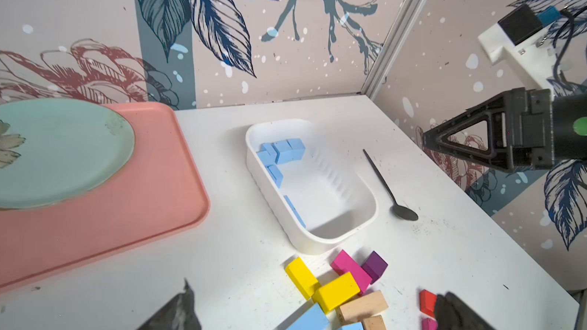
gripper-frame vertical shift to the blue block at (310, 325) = 220 mm down
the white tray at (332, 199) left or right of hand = Right
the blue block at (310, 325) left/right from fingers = 2 mm to the left
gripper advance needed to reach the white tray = 337 mm
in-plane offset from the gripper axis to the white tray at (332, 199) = 39 mm to the right; 188 mm down
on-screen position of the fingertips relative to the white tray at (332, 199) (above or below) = Below
